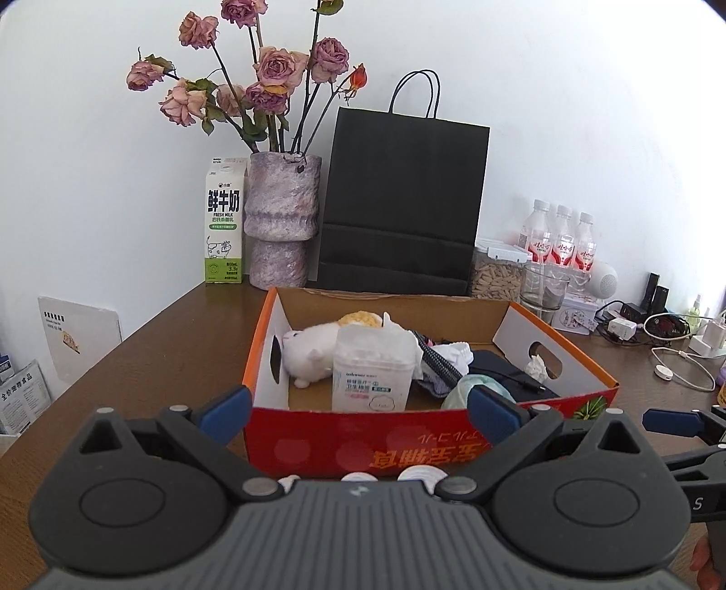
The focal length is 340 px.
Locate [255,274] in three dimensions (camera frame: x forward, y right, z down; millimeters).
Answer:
(593, -191, -54)

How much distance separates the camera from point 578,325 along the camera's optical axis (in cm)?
55.2

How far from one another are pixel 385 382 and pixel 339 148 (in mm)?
401

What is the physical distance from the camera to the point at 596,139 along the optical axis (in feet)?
1.81

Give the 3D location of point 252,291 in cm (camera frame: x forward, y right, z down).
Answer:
(58.6, -19.3, -2.3)

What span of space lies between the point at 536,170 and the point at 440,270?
1.046ft

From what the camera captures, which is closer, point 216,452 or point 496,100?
point 216,452

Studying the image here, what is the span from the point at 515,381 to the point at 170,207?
0.73m

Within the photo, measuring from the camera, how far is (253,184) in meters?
0.53

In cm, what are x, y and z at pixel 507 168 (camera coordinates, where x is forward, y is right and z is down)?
(59.8, 29.7, -27.4)

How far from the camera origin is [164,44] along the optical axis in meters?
0.51

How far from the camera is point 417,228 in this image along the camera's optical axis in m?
0.54

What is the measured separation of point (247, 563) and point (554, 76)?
2.717 feet

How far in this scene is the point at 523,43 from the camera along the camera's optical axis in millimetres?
492

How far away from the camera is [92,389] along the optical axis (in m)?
0.27

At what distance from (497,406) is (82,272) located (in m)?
1.04

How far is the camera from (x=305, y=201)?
21.30 inches

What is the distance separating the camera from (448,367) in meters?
0.30

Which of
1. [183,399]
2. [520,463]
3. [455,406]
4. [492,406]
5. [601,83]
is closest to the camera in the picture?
[520,463]

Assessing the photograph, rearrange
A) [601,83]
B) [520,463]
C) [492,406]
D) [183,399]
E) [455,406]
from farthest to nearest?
[601,83] > [183,399] > [455,406] > [492,406] > [520,463]

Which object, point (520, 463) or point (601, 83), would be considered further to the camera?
point (601, 83)

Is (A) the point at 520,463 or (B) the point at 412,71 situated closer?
(A) the point at 520,463

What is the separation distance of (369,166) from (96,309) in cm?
83.2
